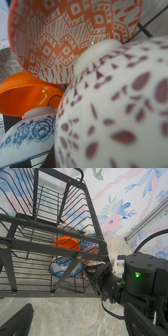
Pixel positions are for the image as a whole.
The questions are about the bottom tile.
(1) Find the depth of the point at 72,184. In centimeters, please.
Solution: It's roughly 30.8 centimeters from the lens.
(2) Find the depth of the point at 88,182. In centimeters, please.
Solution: It's roughly 43.1 centimeters from the lens.
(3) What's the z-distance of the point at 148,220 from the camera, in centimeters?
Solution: It's about 70.0 centimeters away.
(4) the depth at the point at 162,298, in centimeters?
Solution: The point at 162,298 sits about 15.7 centimeters away.
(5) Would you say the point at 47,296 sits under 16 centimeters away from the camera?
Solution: no
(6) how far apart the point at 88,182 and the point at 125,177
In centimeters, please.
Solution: Roughly 18.2 centimeters.
